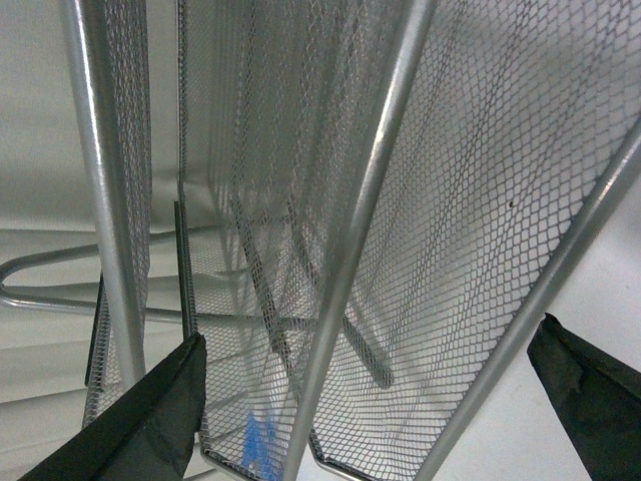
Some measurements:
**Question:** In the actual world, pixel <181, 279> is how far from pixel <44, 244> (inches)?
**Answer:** ~6.6 in

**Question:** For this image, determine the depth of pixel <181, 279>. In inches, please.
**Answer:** Roughly 12.7 in.

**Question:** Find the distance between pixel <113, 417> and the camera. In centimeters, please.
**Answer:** Roughly 7.1 cm.

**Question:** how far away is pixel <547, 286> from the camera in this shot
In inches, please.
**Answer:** Its depth is about 4.1 in.

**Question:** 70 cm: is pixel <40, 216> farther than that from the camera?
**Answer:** Nope.

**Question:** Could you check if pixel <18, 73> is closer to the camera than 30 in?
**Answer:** Yep.

